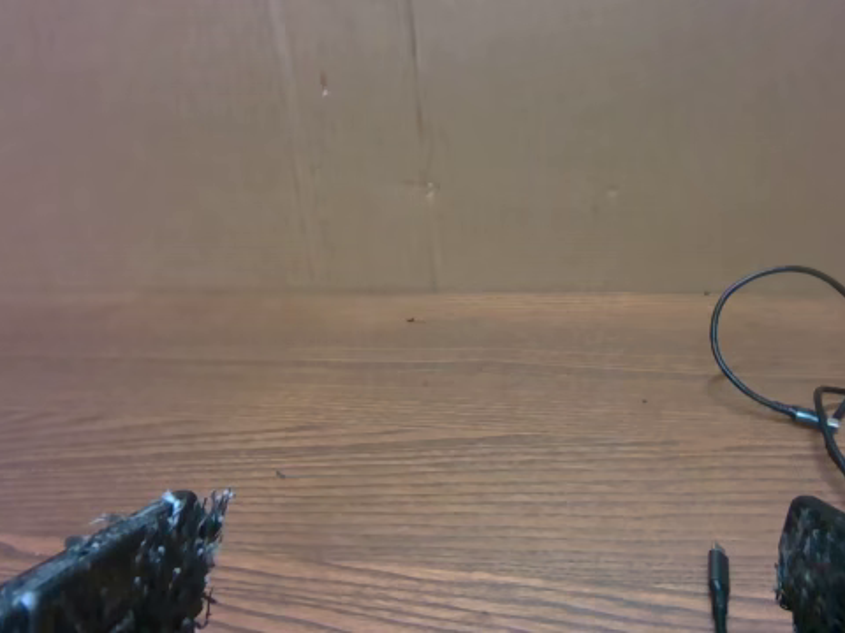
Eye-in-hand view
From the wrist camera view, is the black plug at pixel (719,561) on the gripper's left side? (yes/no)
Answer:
no
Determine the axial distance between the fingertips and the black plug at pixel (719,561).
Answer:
15.0 cm
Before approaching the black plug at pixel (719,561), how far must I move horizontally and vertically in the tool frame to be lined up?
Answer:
right: 11.3 cm, down: 17.6 cm
